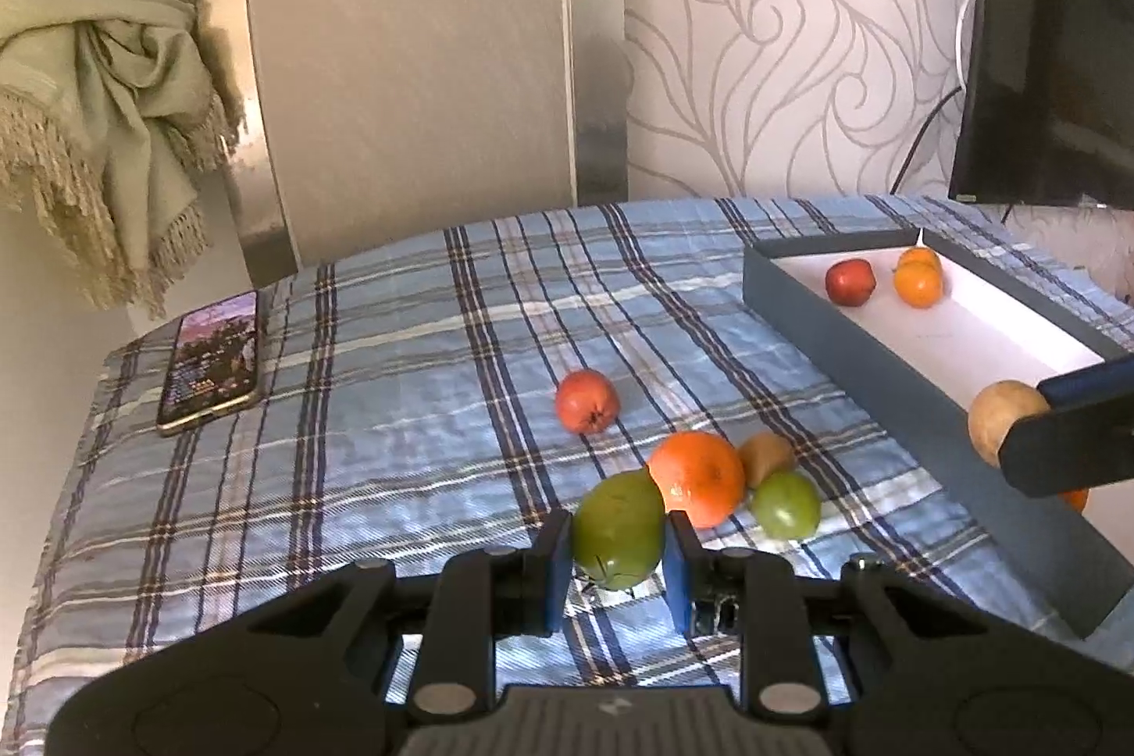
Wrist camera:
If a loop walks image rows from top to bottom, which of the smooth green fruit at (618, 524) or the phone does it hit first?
the phone
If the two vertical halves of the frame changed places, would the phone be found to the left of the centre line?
no
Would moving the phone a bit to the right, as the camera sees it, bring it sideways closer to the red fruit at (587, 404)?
yes
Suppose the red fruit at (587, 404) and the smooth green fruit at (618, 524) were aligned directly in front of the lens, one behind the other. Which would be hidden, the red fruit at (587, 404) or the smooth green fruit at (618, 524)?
the red fruit
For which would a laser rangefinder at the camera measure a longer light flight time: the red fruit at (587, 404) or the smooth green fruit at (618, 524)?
the red fruit
